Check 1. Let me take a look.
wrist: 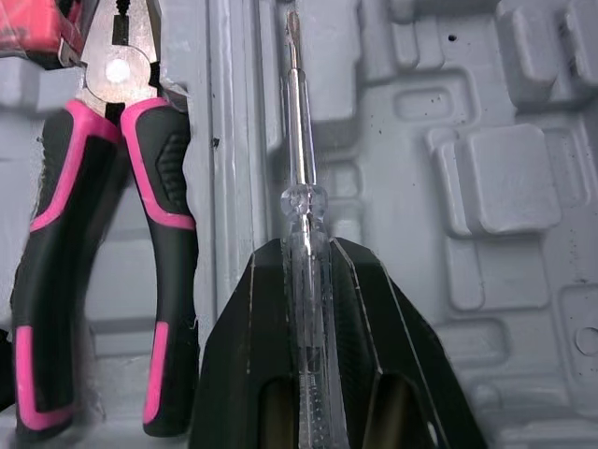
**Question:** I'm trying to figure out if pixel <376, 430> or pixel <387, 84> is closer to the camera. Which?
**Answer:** pixel <376, 430>

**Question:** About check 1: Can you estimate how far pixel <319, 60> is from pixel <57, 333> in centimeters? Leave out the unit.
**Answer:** 11.3

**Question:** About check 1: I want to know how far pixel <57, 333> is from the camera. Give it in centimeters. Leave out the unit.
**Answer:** 10.7

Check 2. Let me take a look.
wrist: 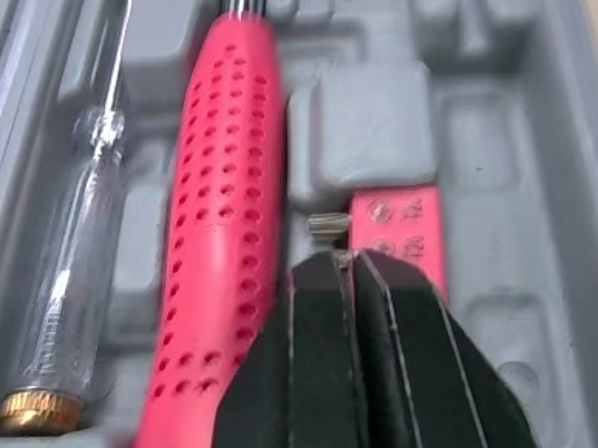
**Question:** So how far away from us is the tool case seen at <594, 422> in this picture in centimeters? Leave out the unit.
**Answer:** 9.4

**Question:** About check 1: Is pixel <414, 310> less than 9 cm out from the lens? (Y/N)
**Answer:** Y

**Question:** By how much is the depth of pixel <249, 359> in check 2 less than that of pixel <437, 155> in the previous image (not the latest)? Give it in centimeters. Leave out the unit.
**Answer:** 3.3

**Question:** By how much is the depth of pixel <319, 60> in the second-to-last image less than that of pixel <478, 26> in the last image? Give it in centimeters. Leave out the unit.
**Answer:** 2.7

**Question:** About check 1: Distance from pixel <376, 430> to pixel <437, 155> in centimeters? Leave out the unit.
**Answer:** 8.2

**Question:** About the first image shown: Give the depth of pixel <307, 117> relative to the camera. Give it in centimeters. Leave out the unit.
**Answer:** 10.9

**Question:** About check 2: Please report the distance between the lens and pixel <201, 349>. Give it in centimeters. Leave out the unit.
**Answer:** 9.6

